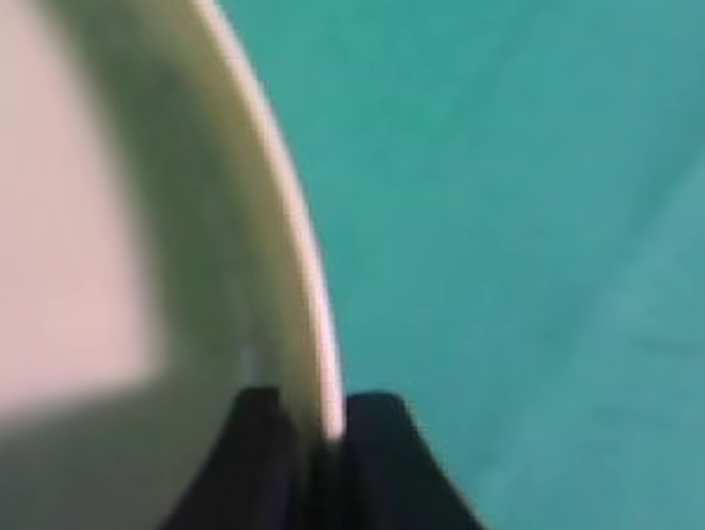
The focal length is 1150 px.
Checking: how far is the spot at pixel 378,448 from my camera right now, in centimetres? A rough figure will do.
10 centimetres.
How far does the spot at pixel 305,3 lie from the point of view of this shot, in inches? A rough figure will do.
7 inches.
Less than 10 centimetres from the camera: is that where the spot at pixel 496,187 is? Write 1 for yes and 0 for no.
0
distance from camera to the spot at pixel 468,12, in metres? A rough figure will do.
0.18 metres.
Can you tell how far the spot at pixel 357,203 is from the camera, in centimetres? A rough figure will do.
18 centimetres.
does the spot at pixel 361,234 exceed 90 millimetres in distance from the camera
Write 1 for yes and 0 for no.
1
